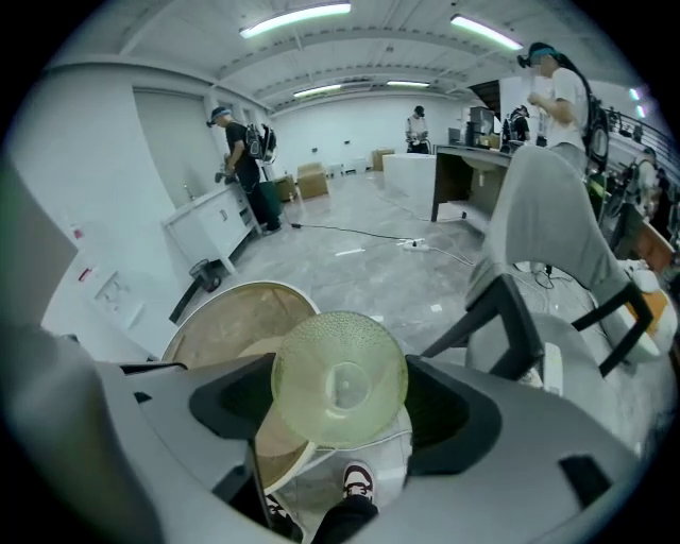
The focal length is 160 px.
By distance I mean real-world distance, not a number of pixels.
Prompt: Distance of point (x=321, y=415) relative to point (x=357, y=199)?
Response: 284 cm

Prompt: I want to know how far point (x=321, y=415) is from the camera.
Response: 8 cm

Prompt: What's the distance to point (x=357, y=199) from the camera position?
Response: 252 cm

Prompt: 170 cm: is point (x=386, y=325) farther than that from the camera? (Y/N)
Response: N

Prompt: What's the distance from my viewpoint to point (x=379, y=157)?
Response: 430 cm

